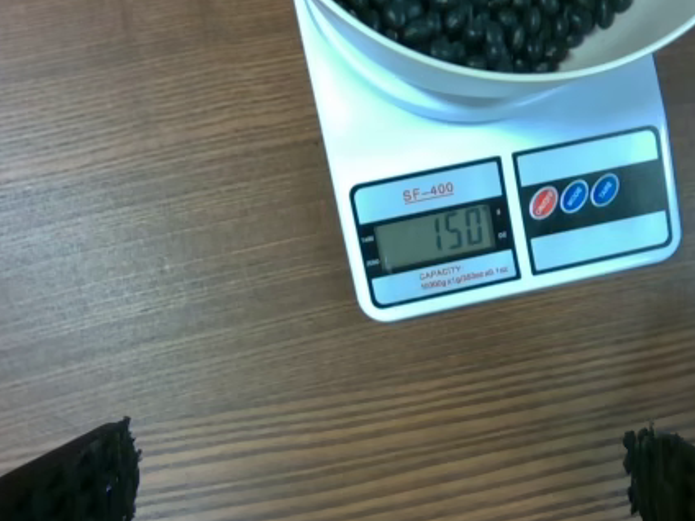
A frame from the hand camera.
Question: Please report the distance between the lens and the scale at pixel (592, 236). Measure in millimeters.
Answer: The estimated depth of the scale at pixel (592, 236) from the camera is 232 mm.

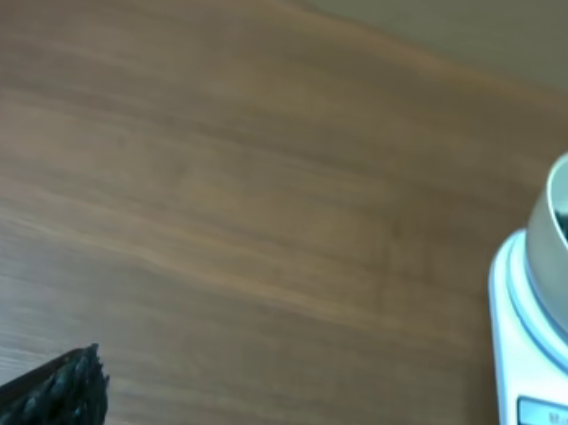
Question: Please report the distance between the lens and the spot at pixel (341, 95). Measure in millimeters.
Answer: The estimated depth of the spot at pixel (341, 95) from the camera is 505 mm.

